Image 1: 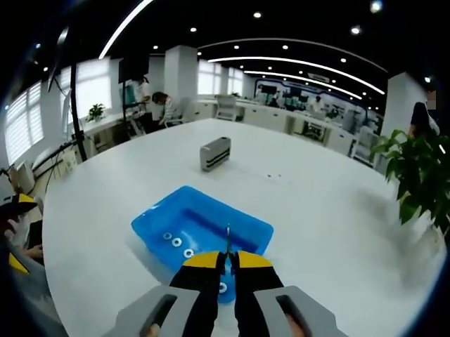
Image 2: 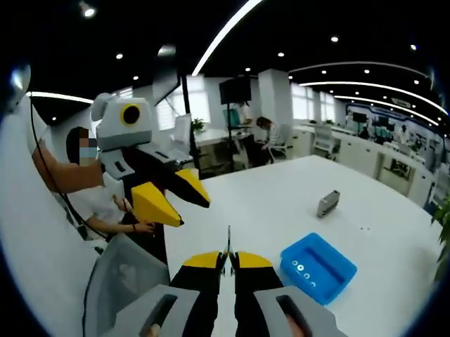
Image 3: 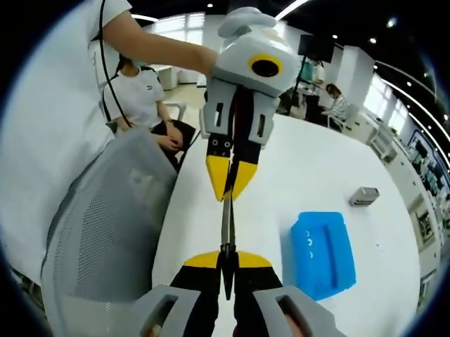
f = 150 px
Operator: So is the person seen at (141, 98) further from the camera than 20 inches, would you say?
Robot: Yes.
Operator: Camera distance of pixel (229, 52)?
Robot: 3.6 inches.
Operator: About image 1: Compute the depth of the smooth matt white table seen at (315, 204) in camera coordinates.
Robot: 12.2 inches.
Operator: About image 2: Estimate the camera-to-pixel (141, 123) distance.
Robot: 6.1 inches.
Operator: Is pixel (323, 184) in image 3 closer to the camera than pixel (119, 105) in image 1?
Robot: Yes.
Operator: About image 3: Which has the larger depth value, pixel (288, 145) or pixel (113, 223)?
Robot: Pixel (288, 145).
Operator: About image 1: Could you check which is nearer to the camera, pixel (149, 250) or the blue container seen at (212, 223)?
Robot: Pixel (149, 250).
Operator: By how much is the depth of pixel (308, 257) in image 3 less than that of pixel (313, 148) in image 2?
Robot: 99.9 inches.
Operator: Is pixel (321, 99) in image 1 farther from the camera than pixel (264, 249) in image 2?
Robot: Yes.
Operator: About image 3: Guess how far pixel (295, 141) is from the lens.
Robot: 20.1 inches.
